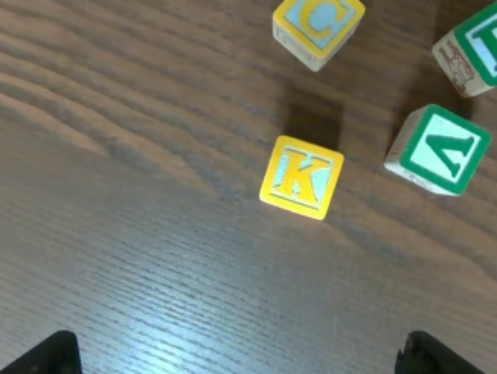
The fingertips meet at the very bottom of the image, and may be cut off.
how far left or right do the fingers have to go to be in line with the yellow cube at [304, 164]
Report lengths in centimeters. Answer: It comes to 3.0cm to the right.
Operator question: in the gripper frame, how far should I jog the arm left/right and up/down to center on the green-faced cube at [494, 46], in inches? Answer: Move the gripper 4.3in to the right and 1.3in up.
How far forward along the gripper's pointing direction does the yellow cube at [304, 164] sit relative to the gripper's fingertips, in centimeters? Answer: Looks like 12.6cm.
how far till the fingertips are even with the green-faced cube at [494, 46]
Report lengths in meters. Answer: Still 0.142m.
